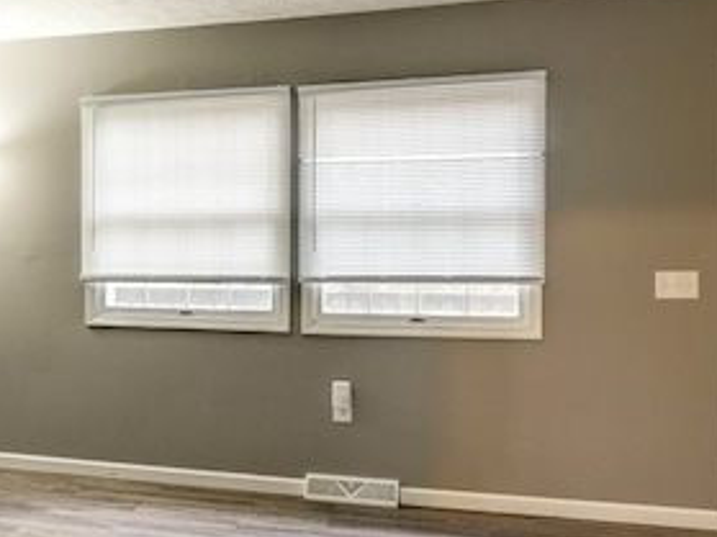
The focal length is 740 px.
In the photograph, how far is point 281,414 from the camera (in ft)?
12.9

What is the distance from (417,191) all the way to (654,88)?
1161 millimetres

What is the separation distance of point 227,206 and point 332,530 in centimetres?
171

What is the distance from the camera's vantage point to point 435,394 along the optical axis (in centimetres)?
383

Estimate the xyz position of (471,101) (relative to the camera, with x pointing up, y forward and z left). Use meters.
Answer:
(0.82, 3.76, -0.52)

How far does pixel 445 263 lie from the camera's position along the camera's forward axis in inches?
149

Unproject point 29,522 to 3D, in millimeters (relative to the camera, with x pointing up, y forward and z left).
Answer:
(-1205, 3287, 1555)

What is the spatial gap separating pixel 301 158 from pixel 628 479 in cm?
221

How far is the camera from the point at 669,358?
12.3ft

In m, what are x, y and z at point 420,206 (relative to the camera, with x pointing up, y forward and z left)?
(0.31, 3.80, -0.28)

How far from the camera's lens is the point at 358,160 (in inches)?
150

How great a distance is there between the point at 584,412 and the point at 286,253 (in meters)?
1.64

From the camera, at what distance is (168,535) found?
10.6 feet

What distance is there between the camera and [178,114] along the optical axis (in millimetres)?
3927

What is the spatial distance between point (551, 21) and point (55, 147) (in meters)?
2.70

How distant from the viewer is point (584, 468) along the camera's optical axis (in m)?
3.79

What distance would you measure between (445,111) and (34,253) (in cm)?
241

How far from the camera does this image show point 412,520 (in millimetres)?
3638
